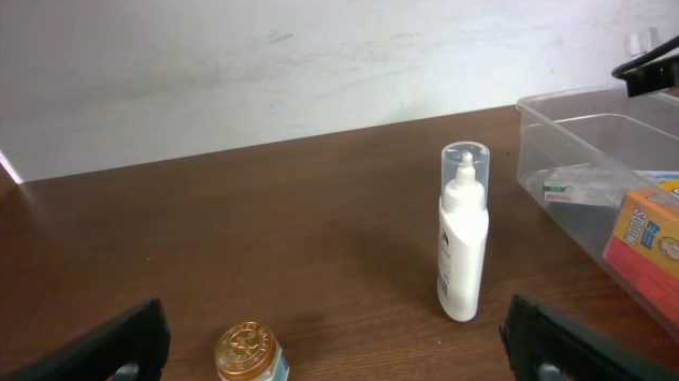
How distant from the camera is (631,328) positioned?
25.2 cm

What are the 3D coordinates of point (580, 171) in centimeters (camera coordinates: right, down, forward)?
(21.5, -1.7, 30.8)

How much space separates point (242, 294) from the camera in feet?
1.089

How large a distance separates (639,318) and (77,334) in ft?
1.546

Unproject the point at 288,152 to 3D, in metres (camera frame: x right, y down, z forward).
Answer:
(-0.085, -0.063, 0.584)

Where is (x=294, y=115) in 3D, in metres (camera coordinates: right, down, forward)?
(-0.078, -0.131, 0.609)

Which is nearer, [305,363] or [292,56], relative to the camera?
[305,363]

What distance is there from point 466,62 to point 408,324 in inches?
18.45

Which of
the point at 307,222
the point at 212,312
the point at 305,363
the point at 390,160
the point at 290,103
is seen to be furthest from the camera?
the point at 290,103

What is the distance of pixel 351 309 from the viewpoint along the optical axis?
300mm

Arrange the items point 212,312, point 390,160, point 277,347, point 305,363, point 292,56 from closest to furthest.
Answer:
point 277,347, point 305,363, point 212,312, point 390,160, point 292,56

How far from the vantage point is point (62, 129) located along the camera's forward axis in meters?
0.589

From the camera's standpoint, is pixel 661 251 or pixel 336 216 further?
pixel 336 216

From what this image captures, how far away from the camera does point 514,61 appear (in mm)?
587

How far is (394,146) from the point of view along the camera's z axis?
0.550 metres

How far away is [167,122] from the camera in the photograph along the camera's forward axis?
598mm

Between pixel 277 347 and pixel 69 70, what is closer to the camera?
pixel 277 347

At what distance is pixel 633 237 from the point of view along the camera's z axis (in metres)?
0.264

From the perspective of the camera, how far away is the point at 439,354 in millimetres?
256

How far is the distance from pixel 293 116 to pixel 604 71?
1.808 ft

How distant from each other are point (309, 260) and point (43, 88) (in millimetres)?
540

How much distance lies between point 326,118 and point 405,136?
0.144 m

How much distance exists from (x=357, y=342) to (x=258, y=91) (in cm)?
44.7
